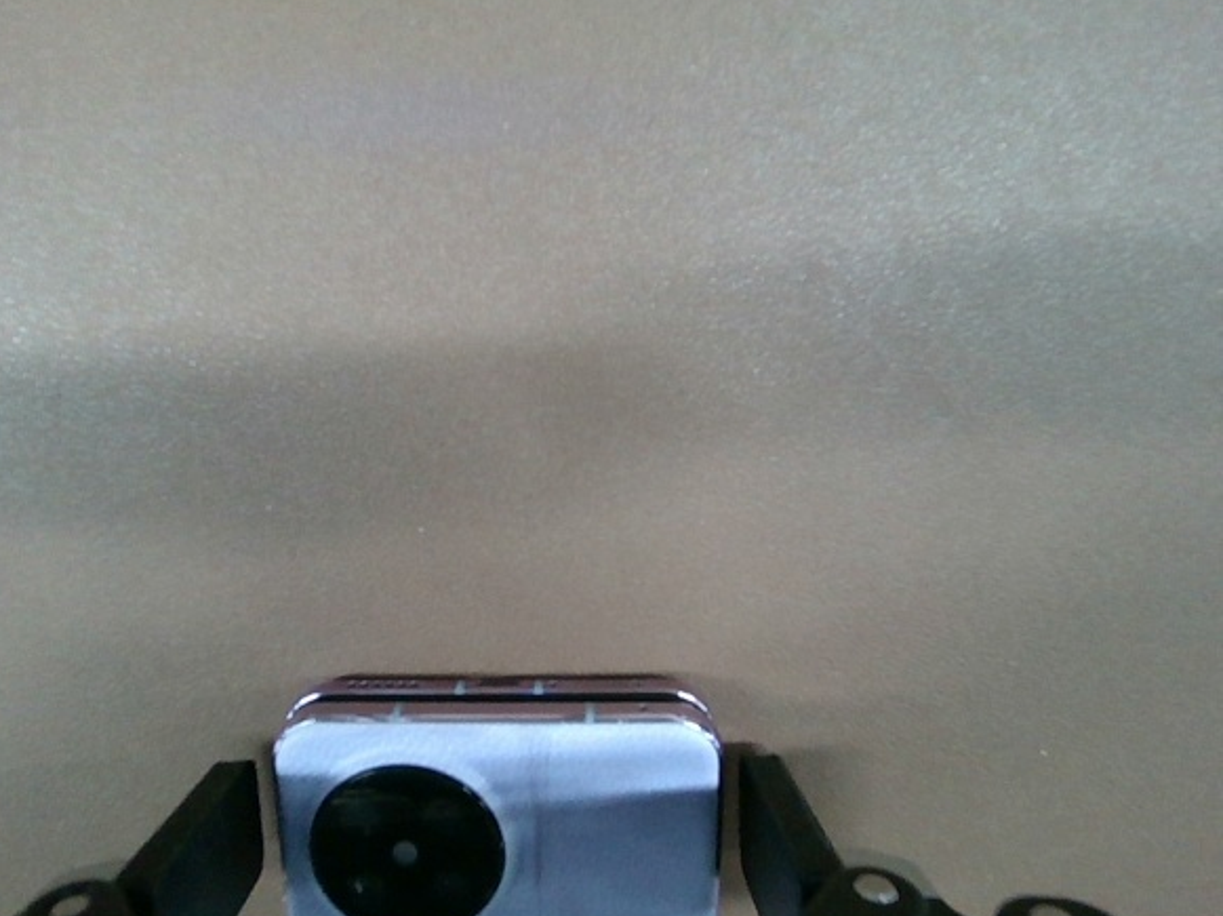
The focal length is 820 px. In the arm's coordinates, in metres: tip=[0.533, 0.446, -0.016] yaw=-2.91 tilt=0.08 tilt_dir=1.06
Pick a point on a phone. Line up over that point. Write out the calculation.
Phone: at (502, 830)
Spot straight below the gripper: (500, 771)
Gap right in the picture ~ 0.004 m
Gap up in the picture ~ 0.006 m (as if seen from straight overhead; perspective puts the point's pixel below the landing spot)
Picture right, in the arm's axes = (cos(yaw), sin(yaw)) = (cos(-2.91), sin(-2.91)) = (-0.973, -0.230)
Picture up, in the arm's axes = (-sin(yaw), cos(yaw)) = (0.230, -0.973)
Move = gap right * picture right + gap up * picture up = 0.004 * (-0.973, -0.230) + 0.006 * (0.230, -0.973) = (-0.003, -0.007) m
Target = tip + move = (0.533, 0.446) + (-0.003, -0.007) = (0.530, 0.439) m
Distance to move = sqrt((-0.003)**2 + (-0.007)**2) = 0.008 m
Lined up before moving (within 0.02 m)? 0.008 < 0.02, so yes
